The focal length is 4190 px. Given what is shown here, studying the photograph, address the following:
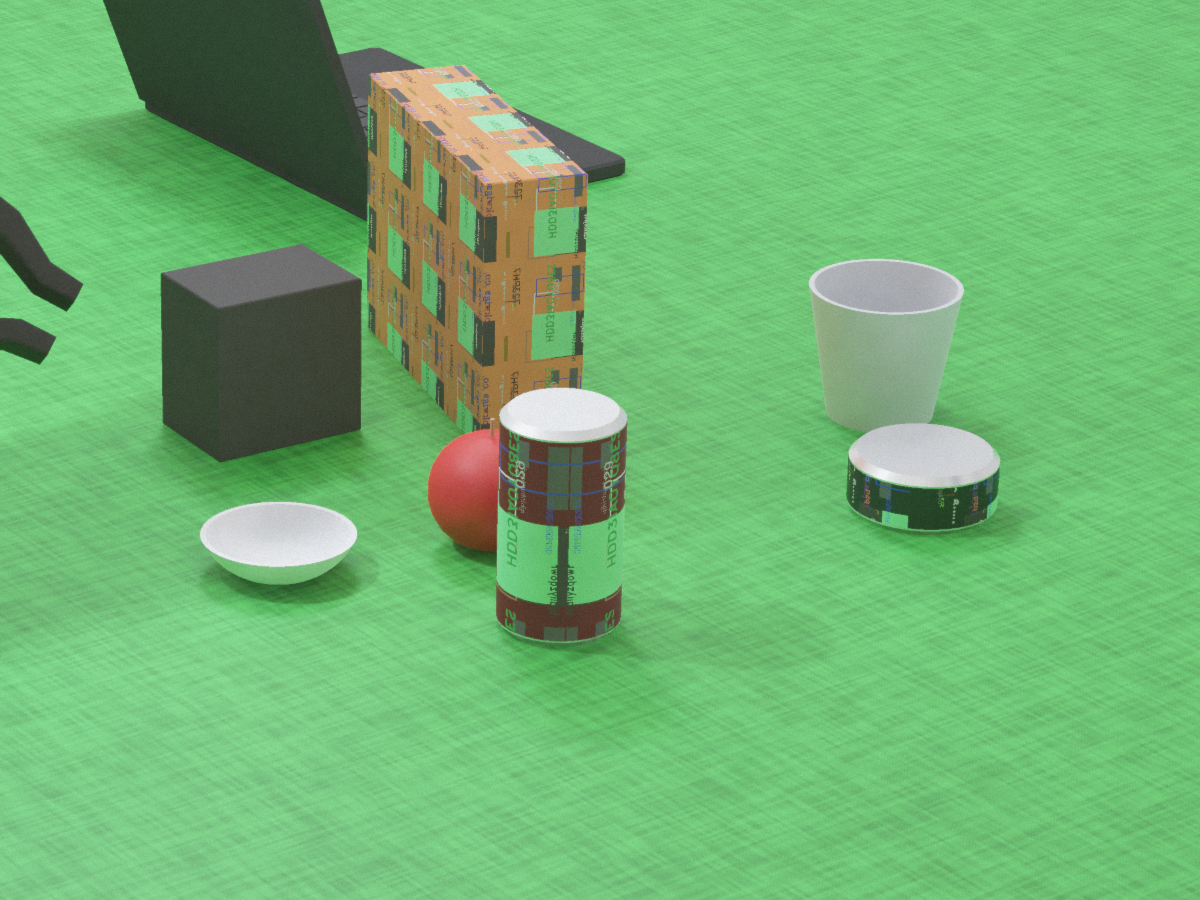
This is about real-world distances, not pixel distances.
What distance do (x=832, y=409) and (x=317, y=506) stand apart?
0.348 metres

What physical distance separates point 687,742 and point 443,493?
250 mm

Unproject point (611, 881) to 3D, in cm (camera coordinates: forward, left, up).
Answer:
(195.5, -0.5, -20.1)

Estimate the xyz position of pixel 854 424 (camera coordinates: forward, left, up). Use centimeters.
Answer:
(246.2, -15.0, 1.5)

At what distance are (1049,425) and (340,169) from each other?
0.544 m

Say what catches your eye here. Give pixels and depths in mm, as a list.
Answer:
- can (923, 479): 2313 mm
- cup (883, 339): 2425 mm

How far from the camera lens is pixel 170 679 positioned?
213.7 cm

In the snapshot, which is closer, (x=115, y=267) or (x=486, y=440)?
(x=486, y=440)

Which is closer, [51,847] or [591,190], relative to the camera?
[51,847]

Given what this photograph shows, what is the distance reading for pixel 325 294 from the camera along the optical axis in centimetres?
239.5

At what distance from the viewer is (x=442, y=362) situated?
8.078 feet

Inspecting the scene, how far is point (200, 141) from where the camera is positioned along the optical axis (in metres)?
2.907

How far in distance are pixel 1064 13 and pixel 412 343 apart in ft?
2.986

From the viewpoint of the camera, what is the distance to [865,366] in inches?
95.97

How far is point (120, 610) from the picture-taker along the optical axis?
7.251ft

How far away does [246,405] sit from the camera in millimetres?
2390

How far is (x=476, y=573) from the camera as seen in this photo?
226.5 centimetres

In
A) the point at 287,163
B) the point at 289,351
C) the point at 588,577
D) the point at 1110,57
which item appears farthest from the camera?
the point at 1110,57
